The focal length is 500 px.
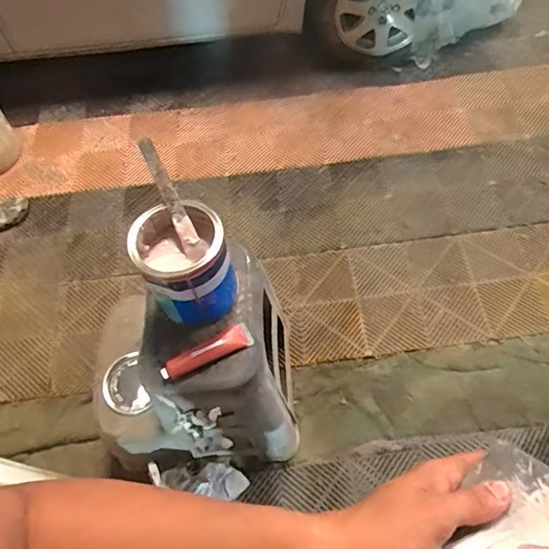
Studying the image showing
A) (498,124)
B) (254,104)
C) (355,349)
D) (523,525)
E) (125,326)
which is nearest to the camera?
(523,525)

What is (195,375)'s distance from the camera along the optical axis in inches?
37.38

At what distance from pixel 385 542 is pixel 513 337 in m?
1.38

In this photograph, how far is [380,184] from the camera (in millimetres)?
1854

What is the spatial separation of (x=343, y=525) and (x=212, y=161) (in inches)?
69.27

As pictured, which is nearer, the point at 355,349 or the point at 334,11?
the point at 355,349

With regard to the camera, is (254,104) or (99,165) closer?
(99,165)

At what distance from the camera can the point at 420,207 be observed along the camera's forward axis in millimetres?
1796

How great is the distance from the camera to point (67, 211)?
1.88m

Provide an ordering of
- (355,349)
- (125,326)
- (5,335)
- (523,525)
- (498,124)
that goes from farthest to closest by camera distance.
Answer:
(498,124), (5,335), (355,349), (125,326), (523,525)

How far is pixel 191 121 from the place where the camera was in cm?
205.4

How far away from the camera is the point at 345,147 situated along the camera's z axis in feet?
6.45

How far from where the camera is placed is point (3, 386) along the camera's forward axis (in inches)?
62.42

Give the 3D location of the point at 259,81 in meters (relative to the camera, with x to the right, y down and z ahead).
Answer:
(-0.065, -0.863, 2.183)

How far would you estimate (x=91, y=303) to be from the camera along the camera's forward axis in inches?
65.82

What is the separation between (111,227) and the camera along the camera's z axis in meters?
1.83

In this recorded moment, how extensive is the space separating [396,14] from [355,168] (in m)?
0.69

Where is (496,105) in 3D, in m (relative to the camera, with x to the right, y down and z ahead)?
(0.936, -0.714, 2.003)

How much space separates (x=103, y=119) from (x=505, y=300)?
1748 millimetres

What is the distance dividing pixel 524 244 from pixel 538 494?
4.923 ft

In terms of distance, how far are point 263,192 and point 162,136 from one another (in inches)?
18.70

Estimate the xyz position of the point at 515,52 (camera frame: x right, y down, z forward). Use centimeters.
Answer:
(106.9, -98.6, 209.2)

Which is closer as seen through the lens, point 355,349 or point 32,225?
point 355,349
